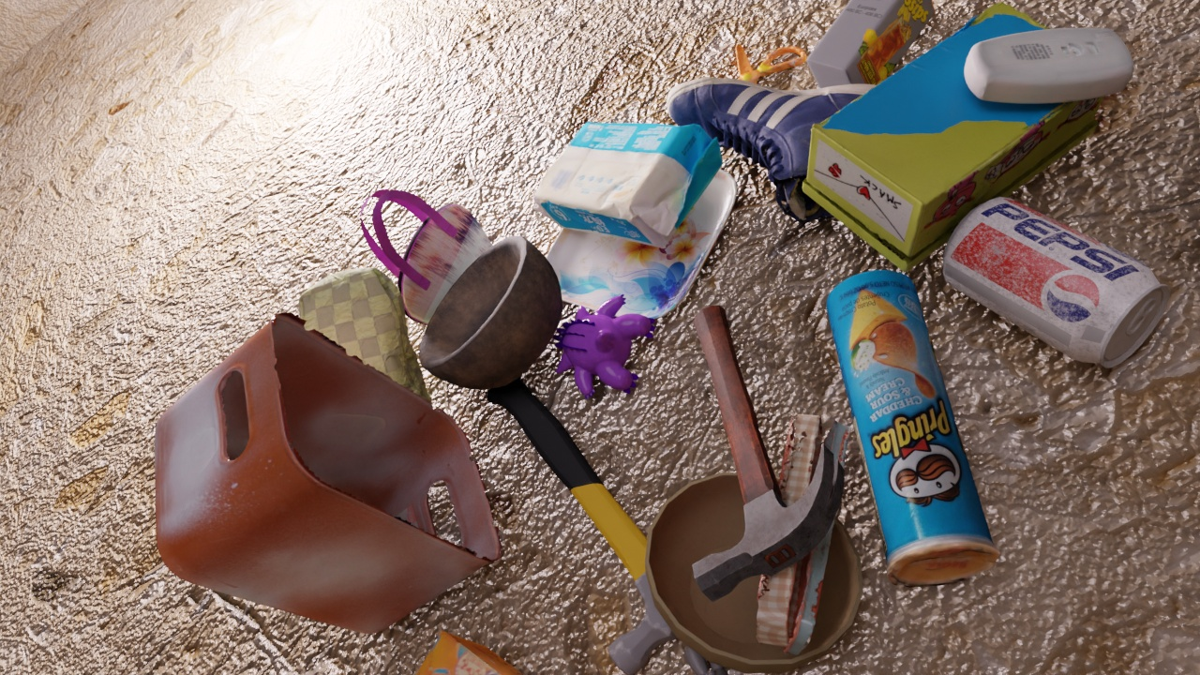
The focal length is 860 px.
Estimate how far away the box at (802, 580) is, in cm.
60.0
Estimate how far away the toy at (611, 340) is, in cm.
81.5
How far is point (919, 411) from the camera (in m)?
0.588
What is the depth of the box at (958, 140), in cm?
69.0
